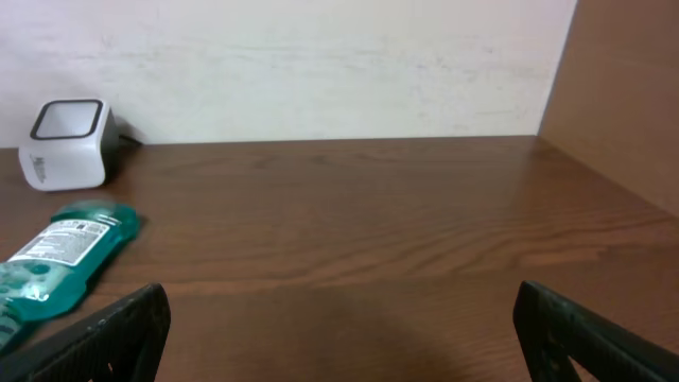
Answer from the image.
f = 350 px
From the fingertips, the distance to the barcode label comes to 320 mm.
